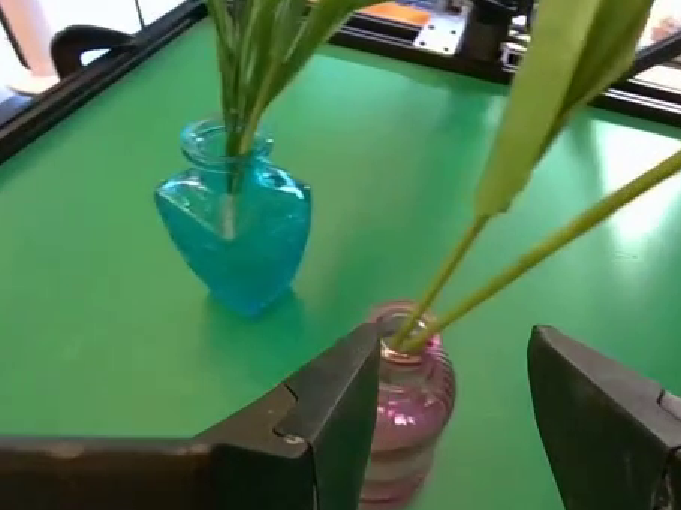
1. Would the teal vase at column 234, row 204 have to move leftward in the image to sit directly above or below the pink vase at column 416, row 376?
no
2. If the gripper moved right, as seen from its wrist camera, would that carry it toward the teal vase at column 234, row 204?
no
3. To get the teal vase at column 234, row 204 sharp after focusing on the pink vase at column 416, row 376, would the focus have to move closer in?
no
